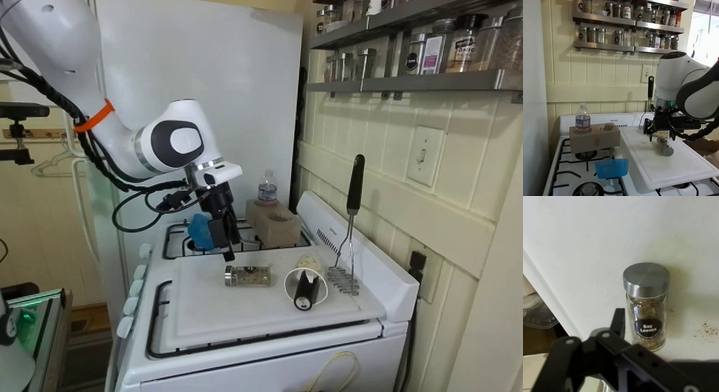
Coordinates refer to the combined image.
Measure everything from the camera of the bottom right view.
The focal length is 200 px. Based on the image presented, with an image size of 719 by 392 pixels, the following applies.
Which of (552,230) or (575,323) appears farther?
(575,323)

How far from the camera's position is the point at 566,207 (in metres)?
0.189

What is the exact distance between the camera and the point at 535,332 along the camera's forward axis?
604 mm

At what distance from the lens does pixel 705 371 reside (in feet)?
0.281

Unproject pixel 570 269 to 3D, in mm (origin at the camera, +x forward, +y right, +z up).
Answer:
(232, -57, 27)

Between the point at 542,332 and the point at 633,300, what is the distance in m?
0.501

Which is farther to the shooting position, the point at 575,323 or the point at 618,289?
the point at 575,323

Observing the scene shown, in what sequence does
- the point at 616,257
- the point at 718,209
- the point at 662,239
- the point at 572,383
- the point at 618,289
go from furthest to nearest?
the point at 618,289
the point at 616,257
the point at 662,239
the point at 718,209
the point at 572,383

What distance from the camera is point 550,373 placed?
0.088 metres

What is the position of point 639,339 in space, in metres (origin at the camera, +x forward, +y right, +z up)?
(0.225, 0.021, -0.051)

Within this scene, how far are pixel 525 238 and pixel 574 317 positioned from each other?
0.116 m

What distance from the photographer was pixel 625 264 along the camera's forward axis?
216mm

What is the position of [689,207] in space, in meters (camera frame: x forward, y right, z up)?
(0.168, 0.060, 0.075)

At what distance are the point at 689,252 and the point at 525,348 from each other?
521mm

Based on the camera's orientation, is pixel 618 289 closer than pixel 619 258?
No

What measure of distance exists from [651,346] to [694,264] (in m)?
0.104

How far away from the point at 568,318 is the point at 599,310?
0.177 ft

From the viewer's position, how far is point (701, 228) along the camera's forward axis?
6.98 inches

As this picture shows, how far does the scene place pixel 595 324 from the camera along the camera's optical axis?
28.6 centimetres

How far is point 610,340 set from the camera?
11.1 cm

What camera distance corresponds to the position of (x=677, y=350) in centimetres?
29.2

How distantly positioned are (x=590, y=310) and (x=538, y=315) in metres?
0.386

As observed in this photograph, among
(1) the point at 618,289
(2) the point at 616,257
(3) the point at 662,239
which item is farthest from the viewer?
(1) the point at 618,289
